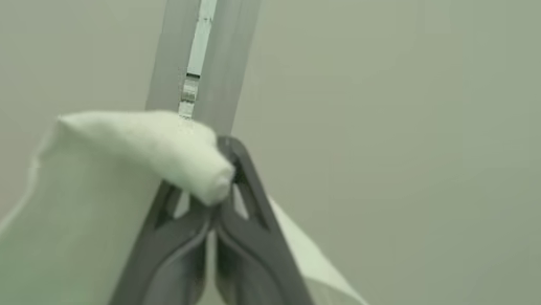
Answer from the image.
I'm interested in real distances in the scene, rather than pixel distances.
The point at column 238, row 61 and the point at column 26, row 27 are 7.7 inches apart.
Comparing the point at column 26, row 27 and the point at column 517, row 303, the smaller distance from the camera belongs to the point at column 26, row 27.
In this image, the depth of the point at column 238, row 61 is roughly 19.2 inches.
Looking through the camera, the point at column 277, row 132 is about 20.6 inches away.
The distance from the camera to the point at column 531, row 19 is 25.8 inches.
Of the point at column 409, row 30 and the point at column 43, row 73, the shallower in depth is the point at column 43, row 73.
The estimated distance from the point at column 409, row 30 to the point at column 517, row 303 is 15.8 inches.
